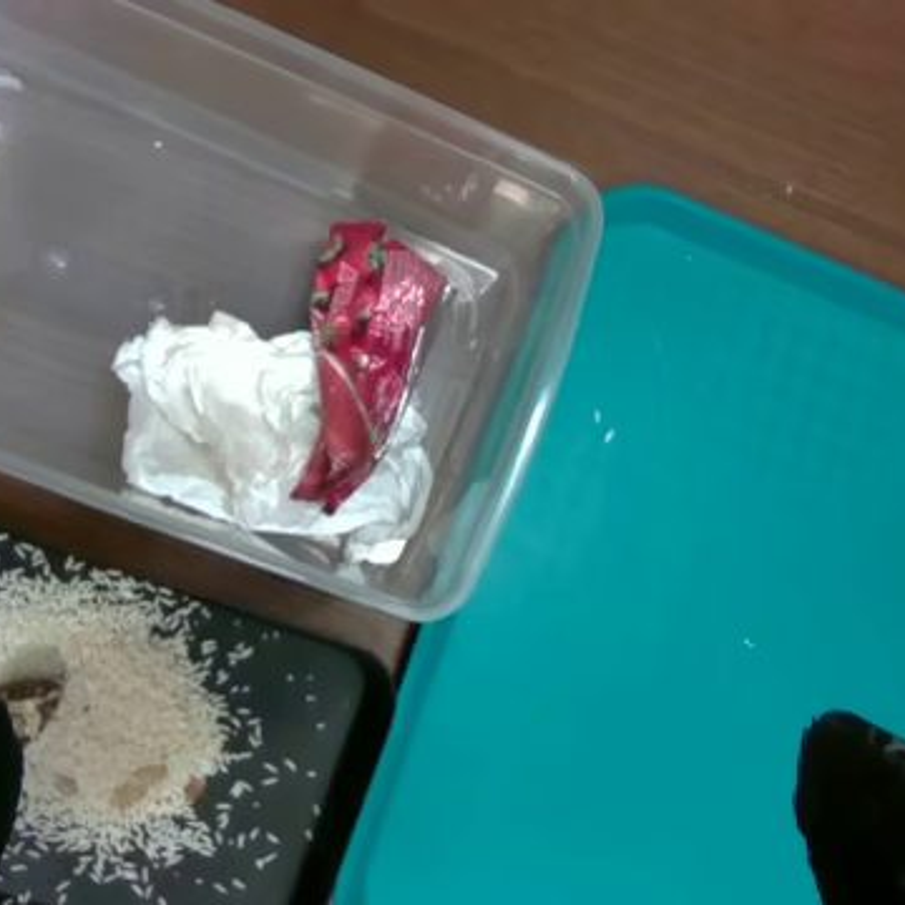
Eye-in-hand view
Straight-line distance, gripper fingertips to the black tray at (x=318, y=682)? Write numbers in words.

twelve inches

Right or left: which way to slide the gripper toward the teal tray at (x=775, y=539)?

right

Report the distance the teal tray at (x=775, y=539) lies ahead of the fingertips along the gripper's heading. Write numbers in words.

eleven inches

